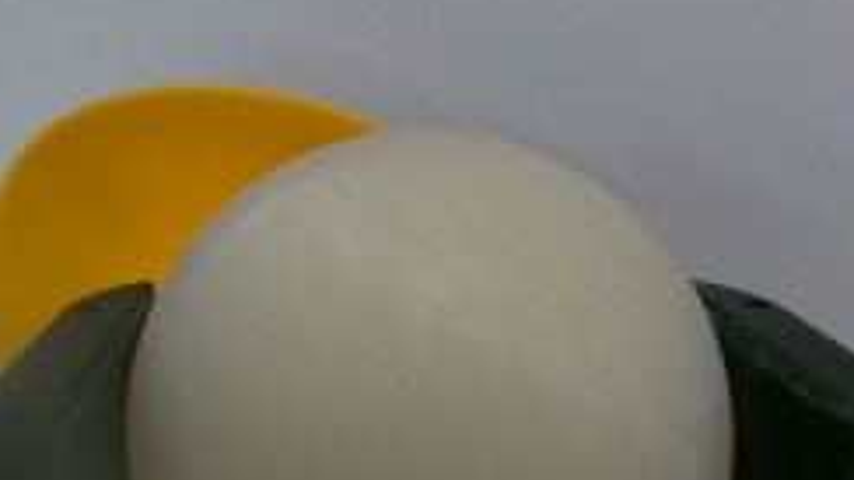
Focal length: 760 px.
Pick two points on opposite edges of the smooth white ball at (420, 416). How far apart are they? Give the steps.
Actual size: about 6.3 cm
Edge pixels: (131, 416), (729, 416)
Apparent size = 729 - 131 = 598 px
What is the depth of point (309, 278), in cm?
7.5
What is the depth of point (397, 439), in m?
0.07
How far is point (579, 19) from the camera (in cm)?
18.4
